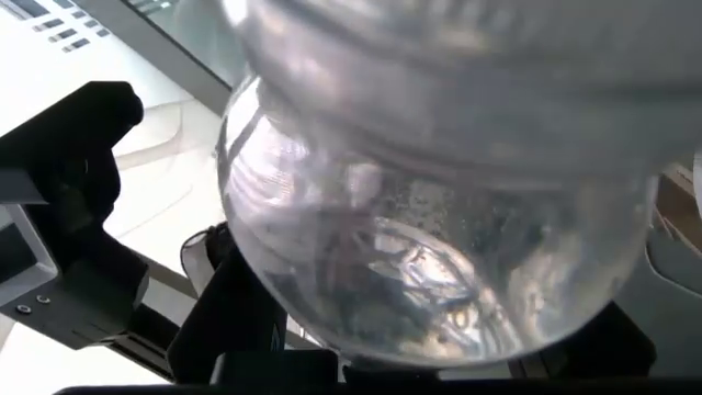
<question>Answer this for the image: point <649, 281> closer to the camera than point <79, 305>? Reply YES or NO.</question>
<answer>NO</answer>
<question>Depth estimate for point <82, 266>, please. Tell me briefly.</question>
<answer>Roughly 249 millimeters.</answer>
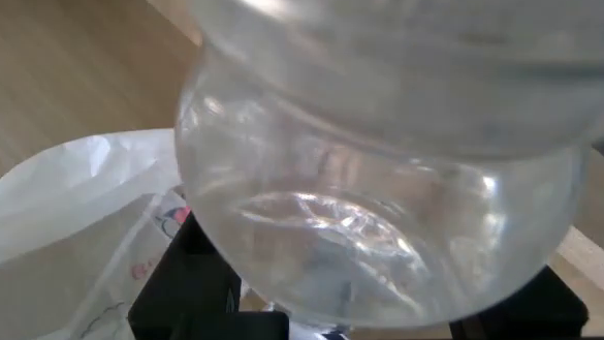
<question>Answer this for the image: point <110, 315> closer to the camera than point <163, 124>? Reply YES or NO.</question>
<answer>YES</answer>
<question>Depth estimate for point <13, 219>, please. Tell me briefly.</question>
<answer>Roughly 298 millimeters.</answer>
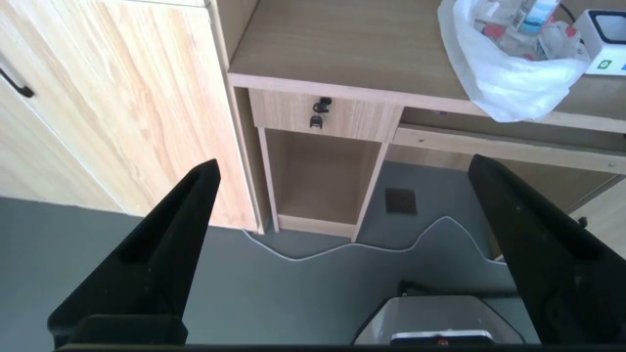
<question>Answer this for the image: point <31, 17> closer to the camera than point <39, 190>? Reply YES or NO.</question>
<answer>YES</answer>
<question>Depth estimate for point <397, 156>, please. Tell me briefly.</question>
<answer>Roughly 1319 millimeters.</answer>
